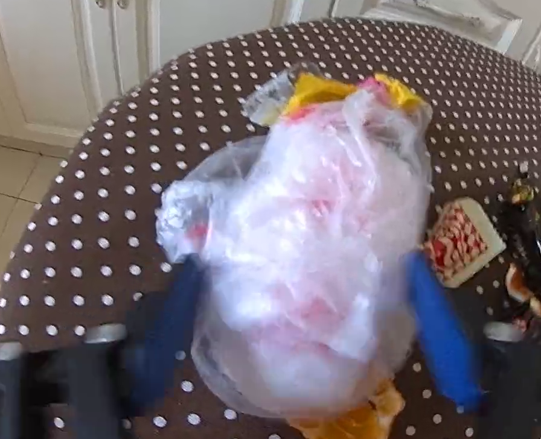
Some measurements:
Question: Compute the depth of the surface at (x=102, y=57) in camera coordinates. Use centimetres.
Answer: 66.8

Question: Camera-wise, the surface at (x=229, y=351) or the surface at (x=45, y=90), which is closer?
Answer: surface at (x=229, y=351)

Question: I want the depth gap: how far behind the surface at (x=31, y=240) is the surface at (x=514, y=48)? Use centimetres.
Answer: 41.3

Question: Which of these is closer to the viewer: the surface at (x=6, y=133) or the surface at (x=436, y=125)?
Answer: surface at (x=436, y=125)

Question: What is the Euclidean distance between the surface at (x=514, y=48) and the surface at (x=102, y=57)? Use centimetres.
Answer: 84.0

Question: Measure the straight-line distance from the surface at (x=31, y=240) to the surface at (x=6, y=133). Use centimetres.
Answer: 106.4

